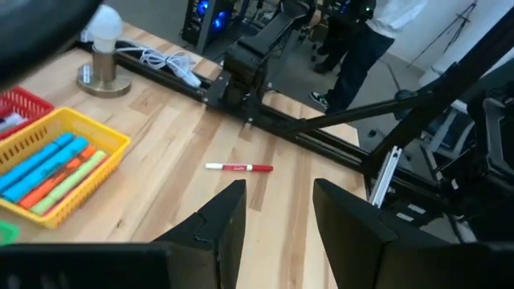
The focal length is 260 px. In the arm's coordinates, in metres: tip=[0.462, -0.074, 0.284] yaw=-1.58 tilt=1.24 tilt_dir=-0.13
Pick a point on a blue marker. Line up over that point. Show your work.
Blue marker: pixel (13, 195)
Going straight down, the gripper lands: below the picture
Gap right in the picture ≈ -0.236 m
Gap up in the picture ≈ 0.125 m
Picture right, in the arm's axes = (cos(yaw), sin(yaw)) = (cos(-1.58), sin(-1.58)) = (-0.009, -1.000)
Picture up, in the arm's axes = (-sin(yaw), cos(yaw)) = (1.000, -0.009)
Move = gap right × picture right + gap up × picture up = -0.236 × (-0.009, -1.000) + 0.125 × (1.000, -0.009) = (0.127, 0.235) m
Goal = tip + move = (0.462, -0.074) + (0.127, 0.235) = (0.589, 0.161) m
Length of the move = √(0.127² + 0.235²) = 0.267 m
Lined up to begin with (within 0.02 m)? 0.267 ≥ 0.02, so no
